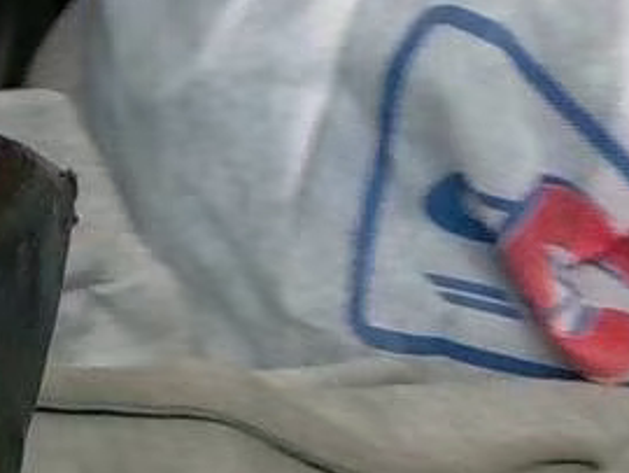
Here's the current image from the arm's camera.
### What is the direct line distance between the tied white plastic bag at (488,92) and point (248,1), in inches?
2.5 in

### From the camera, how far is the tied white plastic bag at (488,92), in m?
0.224 m

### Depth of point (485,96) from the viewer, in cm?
22.4 cm

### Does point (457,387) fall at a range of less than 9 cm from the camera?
No

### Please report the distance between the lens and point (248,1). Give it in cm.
23.5 cm

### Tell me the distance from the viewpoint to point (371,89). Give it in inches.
8.8 in

